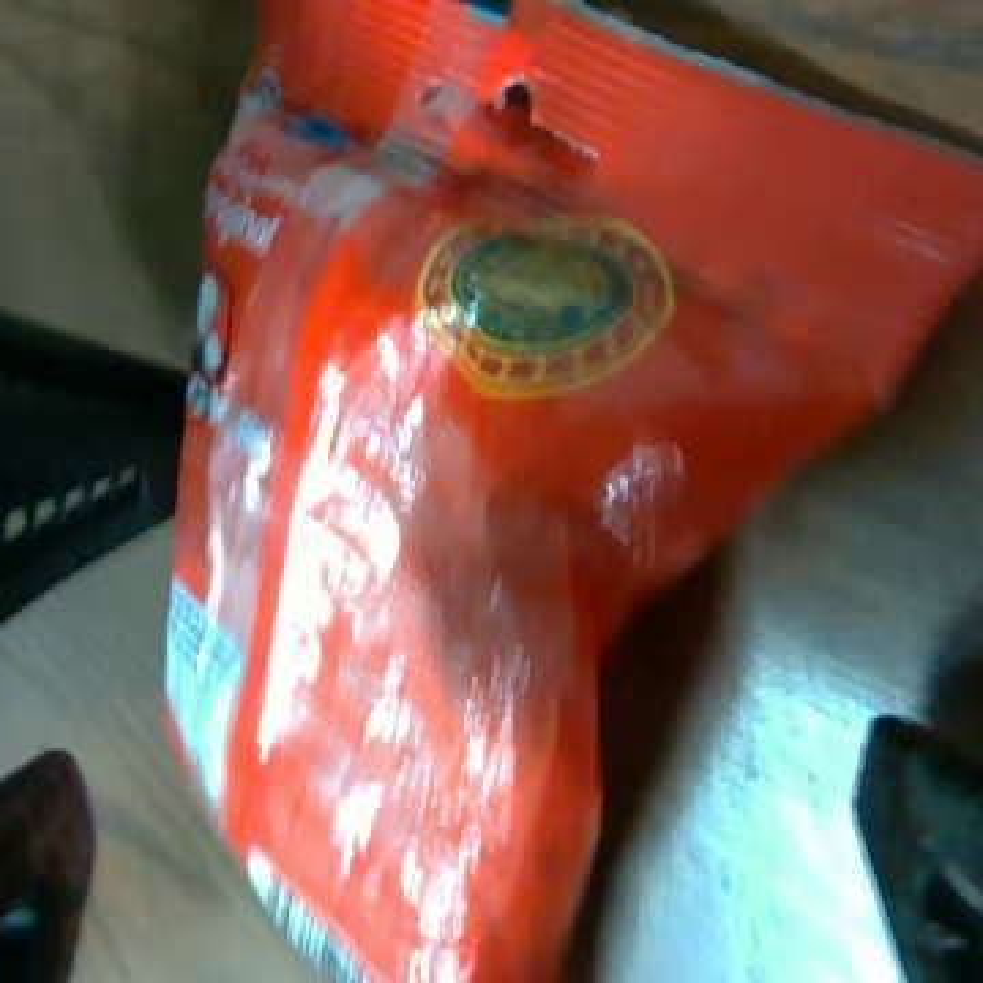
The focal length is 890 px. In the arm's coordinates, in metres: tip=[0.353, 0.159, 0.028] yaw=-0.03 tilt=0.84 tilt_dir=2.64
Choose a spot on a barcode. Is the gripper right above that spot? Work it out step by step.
Barcode: pixel (309, 924)
Spot straight below the gripper: (519, 781)
Offset right in the picture ≈ -0.039 m
Offset up in the picture ≈ -0.034 m
Picture right, in the arm's axes = (cos(yaw), sin(yaw)) = (cos(-0.03), sin(-0.03)) = (1.000, -0.030)
Picture up, in the arm's axes = (-sin(yaw), cos(yaw)) = (0.030, 1.000)
Move = offset right × picture right + offset up × picture up = -0.039 × (1.000, -0.030) + (-0.034) × (0.030, 1.000) = (-0.040, -0.033) m
Target = tip + move = (0.353, 0.159) + (-0.040, -0.033) = (0.313, 0.126) m
Length of the move = √((-0.040)² + (-0.033)²) = 0.052 m
Lined up (within 0.02 m)? 0.052 ≥ 0.02, so no
